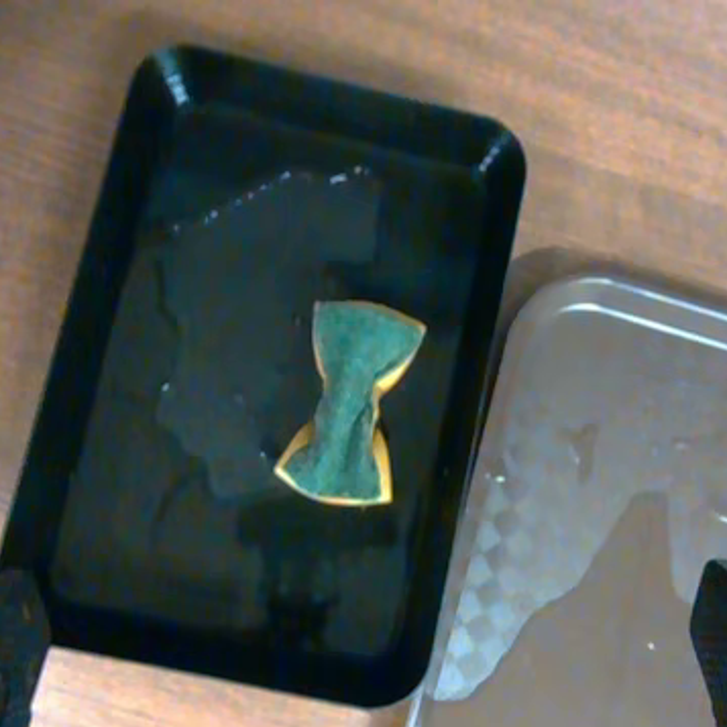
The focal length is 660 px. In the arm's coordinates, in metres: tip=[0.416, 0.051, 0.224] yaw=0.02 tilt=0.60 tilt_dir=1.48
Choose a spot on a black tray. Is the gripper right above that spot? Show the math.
Black tray: pixel (302, 190)
Spot straight below the gripper: (337, 505)
Offset right in the image ≈ -0.022 m
Offset up in the image ≈ 0.159 m
Image right, in the arm's axes = (cos(yaw), sin(yaw)) = (cos(0.02), sin(0.02)) = (1.000, 0.020)
Image up, in the arm's axes = (-sin(yaw), cos(yaw)) = (-0.020, 1.000)
Move = offset right · image right + offset up · image up = -0.022 · (1.000, 0.020) + 0.159 · (-0.020, 1.000) = (-0.025, 0.159) m
Goal = tip + move = (0.416, 0.051) + (-0.025, 0.159) = (0.391, 0.210) m
Length of the move = √((-0.025)² + 0.159²) = 0.161 m
Lined up (within 0.02 m)? 0.161 ≥ 0.02, so no
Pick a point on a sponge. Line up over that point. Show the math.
Sponge: pixel (334, 465)
Spot straight below the gripper: (337, 505)
Offset right in the image ≈ -0.002 m
Offset up in the image ≈ 0.019 m
Image right, in the arm's axes = (cos(yaw), sin(yaw)) = (cos(0.02), sin(0.02)) = (1.000, 0.020)
Image up, in the arm's axes = (-sin(yaw), cos(yaw)) = (-0.020, 1.000)
Move = offset right · image right + offset up · image up = -0.002 · (1.000, 0.020) + 0.019 · (-0.020, 1.000) = (-0.002, 0.019) m
Goal = tip + move = (0.416, 0.051) + (-0.002, 0.019) = (0.414, 0.070) m
Length of the move = √((-0.002)² + 0.019²) = 0.019 m
Lined up before the move (within 0.02 m)? 0.019 < 0.02, so yes
